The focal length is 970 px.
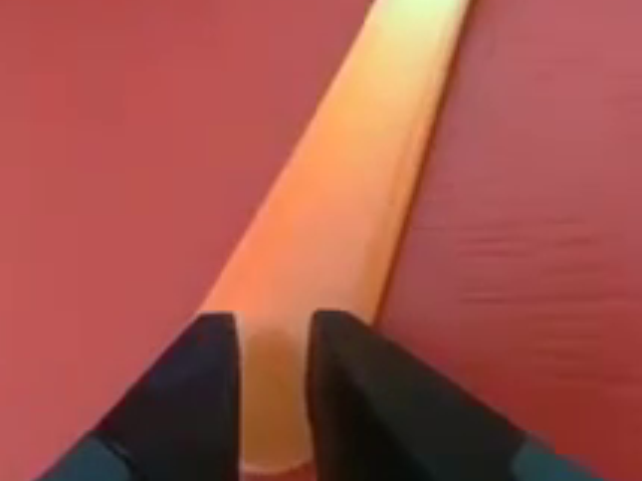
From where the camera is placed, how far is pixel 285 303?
11.1 cm

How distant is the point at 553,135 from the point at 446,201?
0.51 inches

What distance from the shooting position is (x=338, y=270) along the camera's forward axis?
110 mm

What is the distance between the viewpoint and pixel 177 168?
116mm

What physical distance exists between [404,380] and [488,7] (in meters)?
0.045

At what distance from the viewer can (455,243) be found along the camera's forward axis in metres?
0.108

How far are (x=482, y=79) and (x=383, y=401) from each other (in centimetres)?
4.2

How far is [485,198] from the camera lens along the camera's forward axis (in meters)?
0.107

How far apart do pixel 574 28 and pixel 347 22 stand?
2.5 centimetres

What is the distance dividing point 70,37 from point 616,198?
0.069m

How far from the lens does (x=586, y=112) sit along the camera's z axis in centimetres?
10.5

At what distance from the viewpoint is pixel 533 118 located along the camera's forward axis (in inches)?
4.20

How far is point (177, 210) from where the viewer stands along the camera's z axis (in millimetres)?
116

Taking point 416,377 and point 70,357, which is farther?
point 70,357

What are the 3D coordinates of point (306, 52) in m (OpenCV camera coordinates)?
(-0.002, -0.022, 0.113)

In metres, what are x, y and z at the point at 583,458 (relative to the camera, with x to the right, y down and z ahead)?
(0.026, 0.022, 0.104)

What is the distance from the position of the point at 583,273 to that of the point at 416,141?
2.2 centimetres

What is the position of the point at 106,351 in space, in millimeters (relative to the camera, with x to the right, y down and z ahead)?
(-27, 14, 120)

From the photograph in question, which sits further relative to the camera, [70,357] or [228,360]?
[70,357]

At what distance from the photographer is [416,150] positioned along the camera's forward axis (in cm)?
10.9

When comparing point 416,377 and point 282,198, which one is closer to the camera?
point 416,377
